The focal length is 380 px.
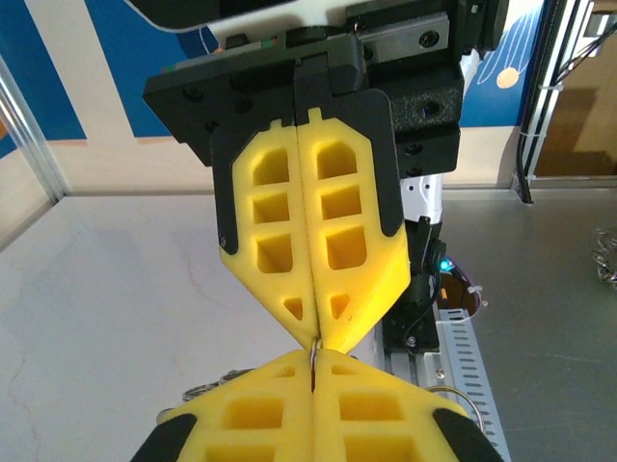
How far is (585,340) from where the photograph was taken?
0.47m

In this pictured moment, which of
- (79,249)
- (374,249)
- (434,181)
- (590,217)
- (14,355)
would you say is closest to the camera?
(374,249)

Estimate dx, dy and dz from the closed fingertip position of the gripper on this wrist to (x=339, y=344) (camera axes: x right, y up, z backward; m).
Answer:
(0.006, 0.006, -0.003)

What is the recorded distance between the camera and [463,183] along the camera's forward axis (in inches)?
30.42

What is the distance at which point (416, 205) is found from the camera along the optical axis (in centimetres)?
43.6

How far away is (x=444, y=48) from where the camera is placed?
11.7cm

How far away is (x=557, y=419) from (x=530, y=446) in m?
0.05

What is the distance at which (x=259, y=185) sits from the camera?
10.8 centimetres

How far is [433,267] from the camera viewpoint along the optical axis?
47.4 centimetres

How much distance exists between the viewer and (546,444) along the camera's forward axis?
381 mm

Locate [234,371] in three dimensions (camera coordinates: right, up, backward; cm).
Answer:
(-9.4, -17.7, -47.6)

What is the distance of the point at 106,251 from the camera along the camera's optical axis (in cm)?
70.0

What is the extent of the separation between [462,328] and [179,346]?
0.38m

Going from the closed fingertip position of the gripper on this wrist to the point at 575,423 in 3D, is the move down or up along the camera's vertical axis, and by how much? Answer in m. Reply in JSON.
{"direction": "down", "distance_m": 0.168}

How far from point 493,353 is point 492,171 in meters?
0.42

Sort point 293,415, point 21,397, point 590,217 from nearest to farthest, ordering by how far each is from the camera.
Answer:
point 293,415 → point 21,397 → point 590,217

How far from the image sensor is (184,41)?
677 millimetres

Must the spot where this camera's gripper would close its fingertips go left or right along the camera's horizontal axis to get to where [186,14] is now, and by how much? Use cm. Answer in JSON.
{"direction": "left", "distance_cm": 3.4}

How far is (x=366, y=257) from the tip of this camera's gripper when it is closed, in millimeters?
31

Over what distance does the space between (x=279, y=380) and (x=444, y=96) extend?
0.10 meters

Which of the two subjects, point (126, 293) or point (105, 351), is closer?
point (105, 351)

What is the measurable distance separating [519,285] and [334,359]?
0.56 meters

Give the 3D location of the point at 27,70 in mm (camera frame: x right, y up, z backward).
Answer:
(-556, 316, -740)

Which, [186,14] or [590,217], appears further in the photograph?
[590,217]

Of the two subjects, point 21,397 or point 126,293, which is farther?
point 126,293

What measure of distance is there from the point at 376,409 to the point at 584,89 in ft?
3.37

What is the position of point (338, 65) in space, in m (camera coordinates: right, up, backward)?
(0.008, 0.045, -0.103)
